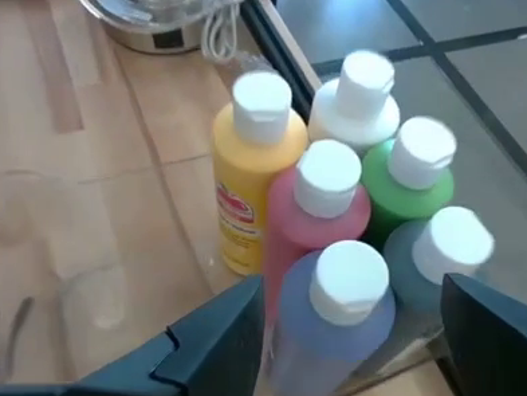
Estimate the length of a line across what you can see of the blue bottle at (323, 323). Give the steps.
Real span ≈ 4.5 cm
Endpoints: (280, 316), (388, 334)
Apparent span = √((388 - 280)² + (334 - 316)²) = 109 px
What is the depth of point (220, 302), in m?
0.09
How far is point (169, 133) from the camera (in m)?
0.39
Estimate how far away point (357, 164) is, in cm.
18.6
